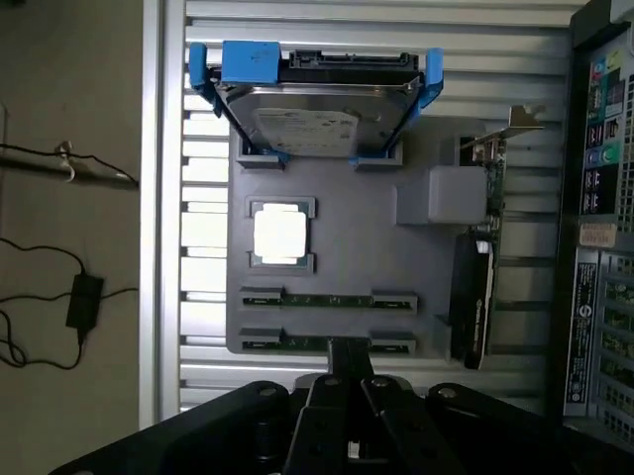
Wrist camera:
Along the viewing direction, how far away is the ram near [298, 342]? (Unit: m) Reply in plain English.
From the viewpoint of this photo, the ram near [298, 342] is 0.328m away.

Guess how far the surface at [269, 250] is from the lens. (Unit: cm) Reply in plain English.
The surface at [269, 250] has a depth from the camera of 31.9cm.

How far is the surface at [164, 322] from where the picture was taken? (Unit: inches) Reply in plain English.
From where the picture was taken, the surface at [164, 322] is about 13.7in away.

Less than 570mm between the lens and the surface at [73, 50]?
No

